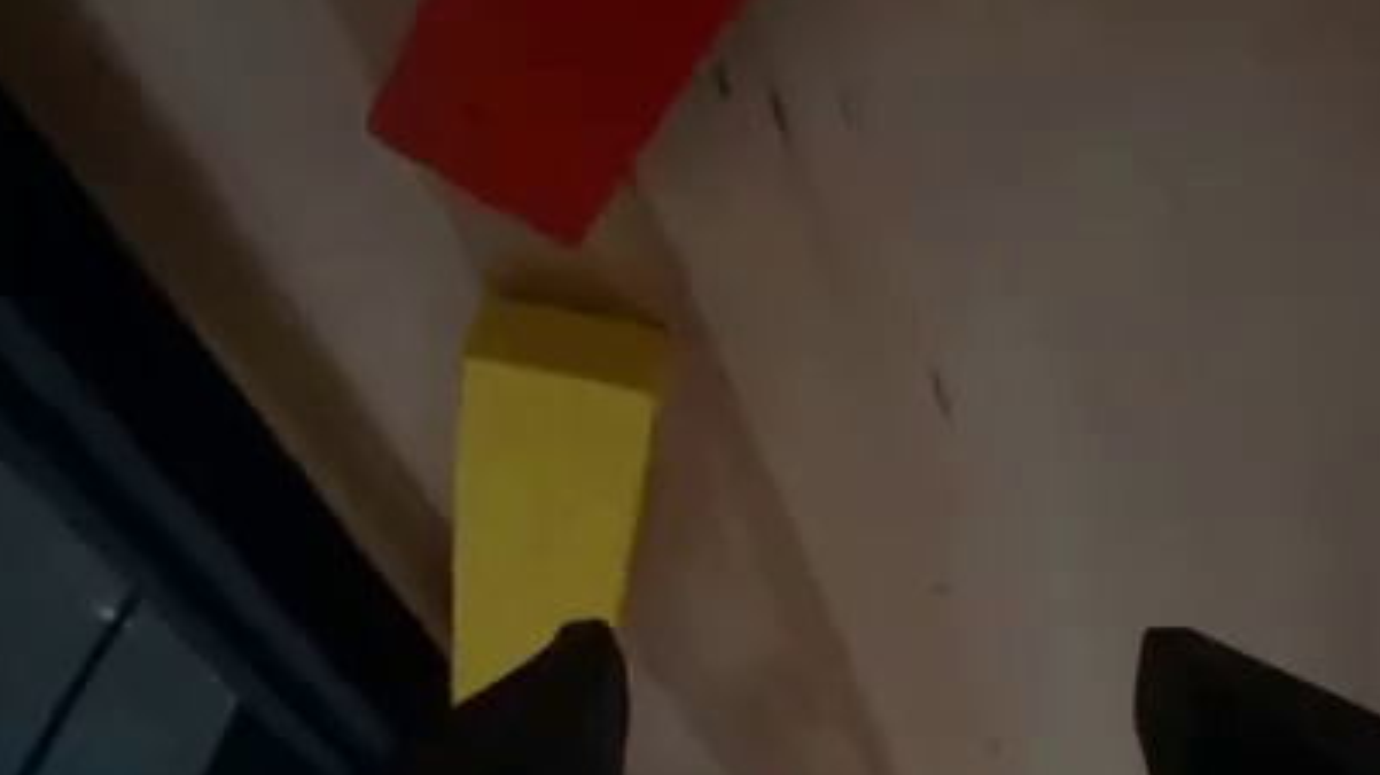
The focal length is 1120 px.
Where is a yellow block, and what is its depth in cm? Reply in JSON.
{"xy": [555, 494], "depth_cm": 14.5}
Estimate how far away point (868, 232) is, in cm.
13.3
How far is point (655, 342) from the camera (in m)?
0.14
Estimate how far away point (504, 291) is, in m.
0.14
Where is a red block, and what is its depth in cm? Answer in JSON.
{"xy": [590, 12], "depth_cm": 10.2}
